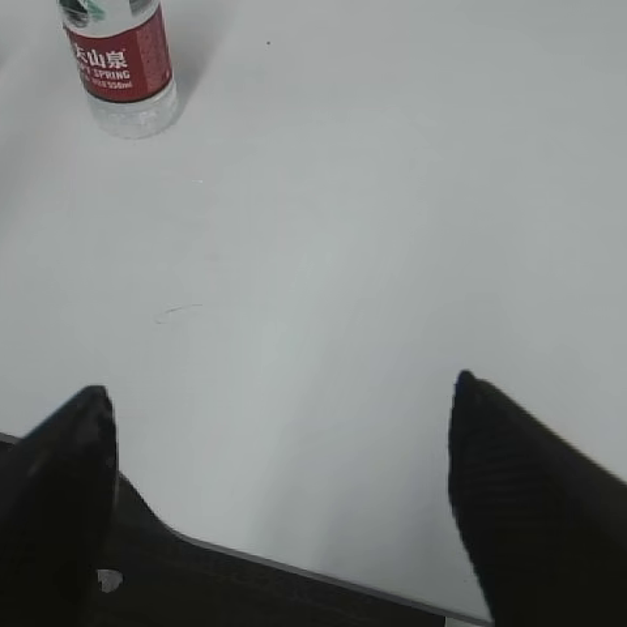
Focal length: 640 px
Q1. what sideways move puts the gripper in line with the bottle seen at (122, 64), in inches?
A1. 3.8 in to the left or so.

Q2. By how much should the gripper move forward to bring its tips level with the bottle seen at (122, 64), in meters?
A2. 0.341 m along the approach axis.

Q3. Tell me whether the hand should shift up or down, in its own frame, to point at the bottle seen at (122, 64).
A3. You'd move up.

